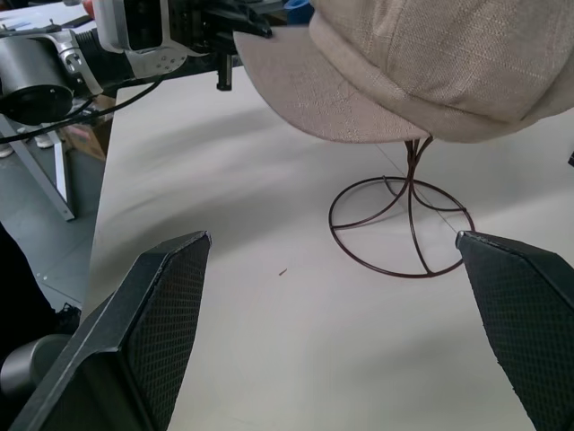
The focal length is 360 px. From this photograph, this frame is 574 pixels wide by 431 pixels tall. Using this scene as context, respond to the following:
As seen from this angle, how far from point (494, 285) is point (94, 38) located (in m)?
0.372

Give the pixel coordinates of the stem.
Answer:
[413,162]

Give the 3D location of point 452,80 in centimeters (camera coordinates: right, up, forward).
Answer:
(9.6, 7.6, 19.8)

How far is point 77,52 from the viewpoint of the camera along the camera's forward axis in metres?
0.320

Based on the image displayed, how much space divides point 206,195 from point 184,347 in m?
0.391

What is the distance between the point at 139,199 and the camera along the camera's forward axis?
0.471 meters

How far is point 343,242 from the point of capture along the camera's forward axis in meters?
0.383

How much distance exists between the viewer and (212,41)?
1.020ft

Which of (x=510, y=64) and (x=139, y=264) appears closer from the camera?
(x=139, y=264)

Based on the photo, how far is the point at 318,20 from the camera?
260mm

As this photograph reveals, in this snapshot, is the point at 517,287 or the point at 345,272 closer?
the point at 517,287

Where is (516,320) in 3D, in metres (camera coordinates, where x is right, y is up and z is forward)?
(0.052, -0.023, 0.077)

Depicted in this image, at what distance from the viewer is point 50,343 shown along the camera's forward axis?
15.51 inches

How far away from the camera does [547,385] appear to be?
0.068 metres

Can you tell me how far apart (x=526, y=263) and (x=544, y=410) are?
0.029 meters

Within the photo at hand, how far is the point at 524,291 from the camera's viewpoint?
0.074 meters

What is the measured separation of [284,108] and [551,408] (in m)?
0.208

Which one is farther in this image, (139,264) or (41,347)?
(41,347)
